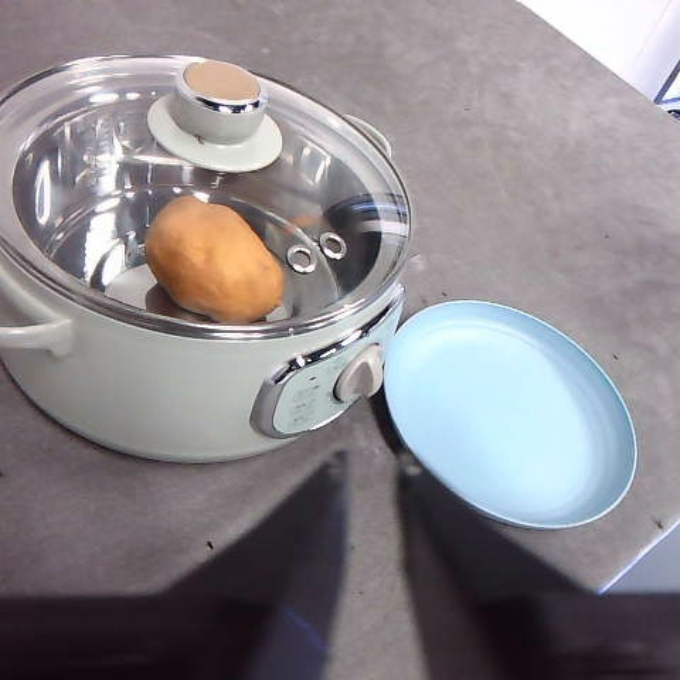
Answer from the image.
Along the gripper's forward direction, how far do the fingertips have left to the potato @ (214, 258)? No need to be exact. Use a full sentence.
The fingertips would draw level with the potato @ (214, 258) after a forward move of 10 inches.
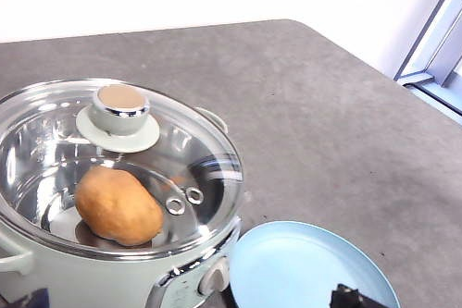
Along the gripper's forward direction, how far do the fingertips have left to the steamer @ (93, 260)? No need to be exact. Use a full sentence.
The fingertips would draw level with the steamer @ (93, 260) after a forward move of 6 inches.
